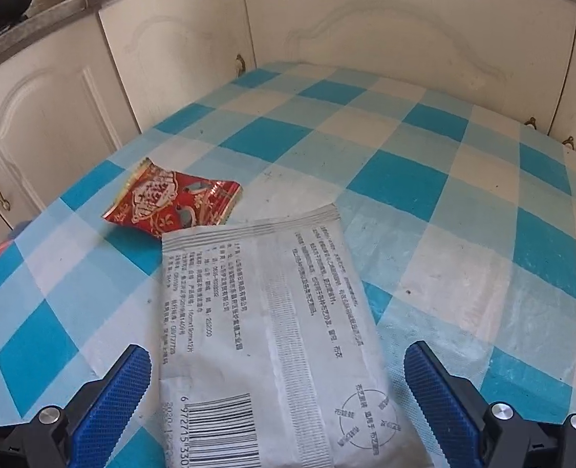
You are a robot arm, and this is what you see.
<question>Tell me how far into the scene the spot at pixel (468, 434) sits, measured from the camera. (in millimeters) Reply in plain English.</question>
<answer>The camera is separated from the spot at pixel (468, 434) by 58mm.</answer>
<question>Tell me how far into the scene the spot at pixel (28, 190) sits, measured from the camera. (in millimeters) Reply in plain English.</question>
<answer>The camera is separated from the spot at pixel (28, 190) by 519mm.</answer>
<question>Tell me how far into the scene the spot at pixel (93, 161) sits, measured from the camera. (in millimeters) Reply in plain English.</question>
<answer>The camera is separated from the spot at pixel (93, 161) by 653mm.</answer>
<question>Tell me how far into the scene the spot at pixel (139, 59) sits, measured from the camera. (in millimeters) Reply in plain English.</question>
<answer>The camera is separated from the spot at pixel (139, 59) by 534mm.</answer>
